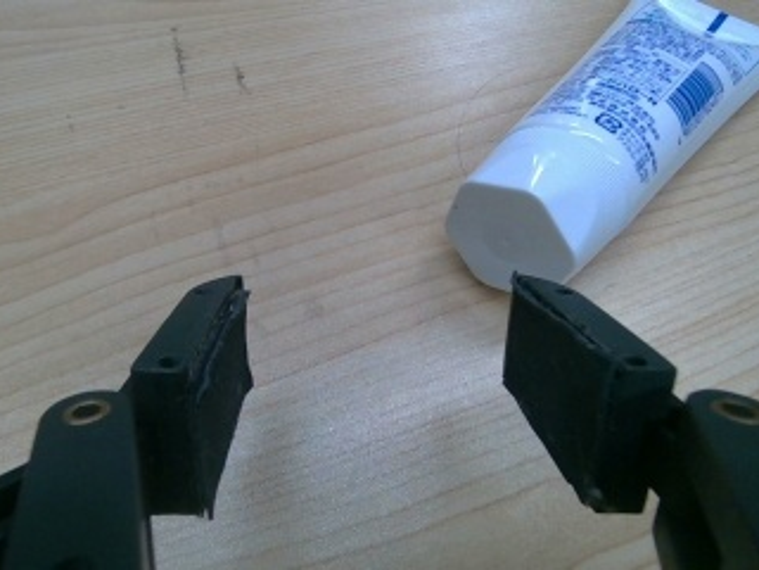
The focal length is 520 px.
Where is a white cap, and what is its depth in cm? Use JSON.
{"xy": [546, 200], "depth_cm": 11.6}
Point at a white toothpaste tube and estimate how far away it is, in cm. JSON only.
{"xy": [679, 62], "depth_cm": 15.0}
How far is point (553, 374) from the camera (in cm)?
8.4
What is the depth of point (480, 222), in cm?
13.1
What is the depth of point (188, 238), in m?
0.16
